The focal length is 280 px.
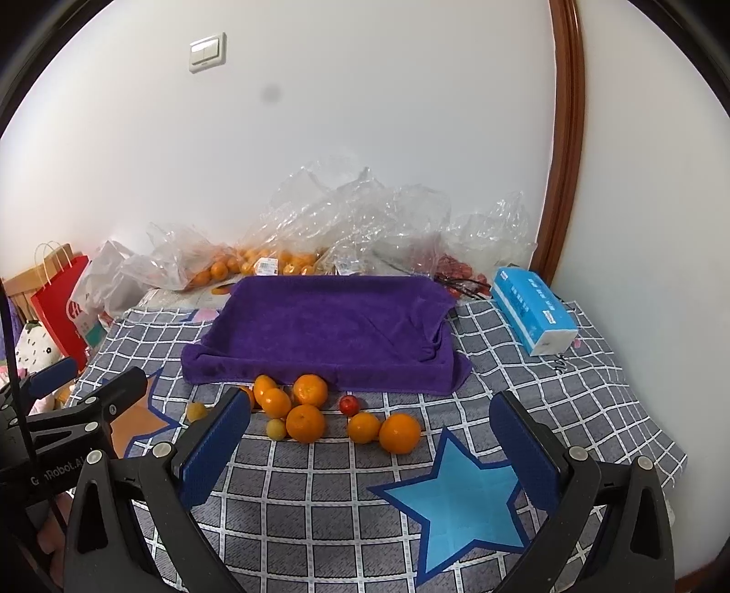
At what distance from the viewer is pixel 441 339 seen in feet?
1.19

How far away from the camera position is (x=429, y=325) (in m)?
0.38

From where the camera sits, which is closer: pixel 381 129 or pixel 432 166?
pixel 381 129

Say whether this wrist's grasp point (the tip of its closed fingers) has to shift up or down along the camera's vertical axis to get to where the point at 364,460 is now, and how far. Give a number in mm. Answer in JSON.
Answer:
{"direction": "down", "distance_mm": 115}

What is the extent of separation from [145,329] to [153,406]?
193 mm

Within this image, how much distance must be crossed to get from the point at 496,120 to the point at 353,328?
20.88 inches

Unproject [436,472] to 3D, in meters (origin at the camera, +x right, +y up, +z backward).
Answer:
(0.066, -0.161, -0.241)

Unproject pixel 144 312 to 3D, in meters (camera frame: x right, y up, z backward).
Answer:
(-0.451, -0.002, -0.429)

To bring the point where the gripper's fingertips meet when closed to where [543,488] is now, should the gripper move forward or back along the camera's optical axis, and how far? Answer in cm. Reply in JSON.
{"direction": "back", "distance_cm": 7.0}

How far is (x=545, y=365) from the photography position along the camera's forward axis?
0.35m

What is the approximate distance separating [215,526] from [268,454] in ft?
0.34

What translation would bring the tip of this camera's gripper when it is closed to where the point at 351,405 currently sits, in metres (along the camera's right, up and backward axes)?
(-0.021, -0.068, -0.168)

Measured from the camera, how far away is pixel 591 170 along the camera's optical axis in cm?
41.4

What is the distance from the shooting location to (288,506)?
8.06 inches

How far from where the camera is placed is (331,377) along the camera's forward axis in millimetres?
319

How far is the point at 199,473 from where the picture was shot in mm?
62

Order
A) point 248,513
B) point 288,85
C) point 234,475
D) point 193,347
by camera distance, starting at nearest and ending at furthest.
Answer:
point 248,513 → point 234,475 → point 193,347 → point 288,85

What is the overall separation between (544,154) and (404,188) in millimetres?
435

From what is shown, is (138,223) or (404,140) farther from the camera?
(138,223)

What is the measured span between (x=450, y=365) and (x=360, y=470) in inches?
6.19

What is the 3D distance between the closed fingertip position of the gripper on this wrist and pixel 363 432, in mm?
159

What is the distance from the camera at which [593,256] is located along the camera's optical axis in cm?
46.0

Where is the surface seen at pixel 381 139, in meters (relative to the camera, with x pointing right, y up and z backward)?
(0.022, 0.345, -0.490)

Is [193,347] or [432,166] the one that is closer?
[193,347]

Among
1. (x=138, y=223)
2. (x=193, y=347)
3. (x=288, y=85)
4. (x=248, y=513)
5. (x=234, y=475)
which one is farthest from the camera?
(x=138, y=223)

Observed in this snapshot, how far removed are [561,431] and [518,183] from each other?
0.54 m

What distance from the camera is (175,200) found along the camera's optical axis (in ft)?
1.70
